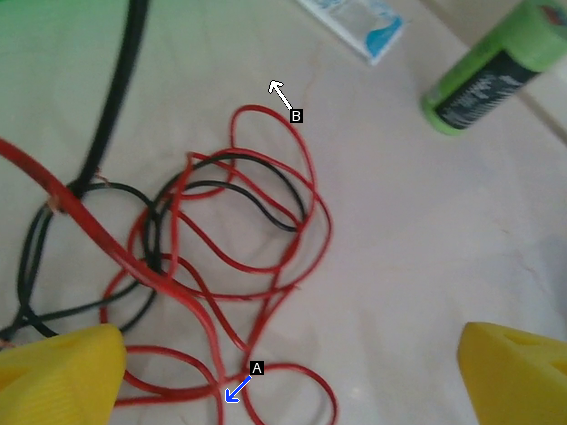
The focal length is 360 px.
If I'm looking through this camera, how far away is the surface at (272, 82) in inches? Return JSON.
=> {"value_in": 10.5}
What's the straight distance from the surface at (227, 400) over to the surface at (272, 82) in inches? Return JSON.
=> {"value_in": 8.3}
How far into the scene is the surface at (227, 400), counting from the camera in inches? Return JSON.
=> {"value_in": 6.9}
